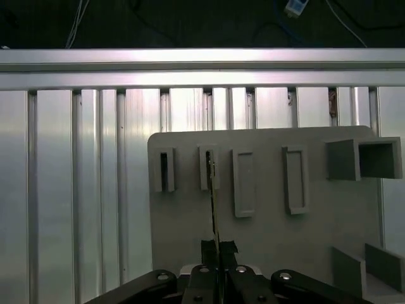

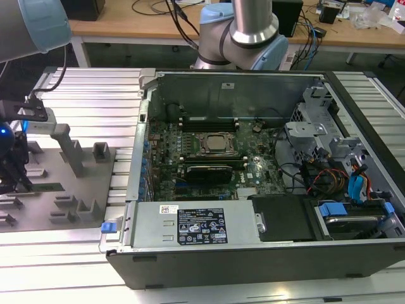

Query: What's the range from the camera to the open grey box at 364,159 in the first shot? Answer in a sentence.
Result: Measured from the camera, the open grey box at 364,159 in the first shot is 22.5 centimeters away.
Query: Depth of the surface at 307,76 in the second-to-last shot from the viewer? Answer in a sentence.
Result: Along the camera's viewing axis, the surface at 307,76 in the second-to-last shot is 23.6 centimeters out.
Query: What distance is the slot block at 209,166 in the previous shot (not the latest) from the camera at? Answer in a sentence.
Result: The distance between the camera and the slot block at 209,166 in the previous shot (not the latest) comes out to 20.2 centimeters.
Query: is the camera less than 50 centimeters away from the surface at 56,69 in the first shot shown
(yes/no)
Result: yes
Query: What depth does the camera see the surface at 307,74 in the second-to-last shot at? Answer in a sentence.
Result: From the look of it, the surface at 307,74 in the second-to-last shot is 23.6 centimeters from the camera.
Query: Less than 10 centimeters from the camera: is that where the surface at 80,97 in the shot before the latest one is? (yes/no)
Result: no
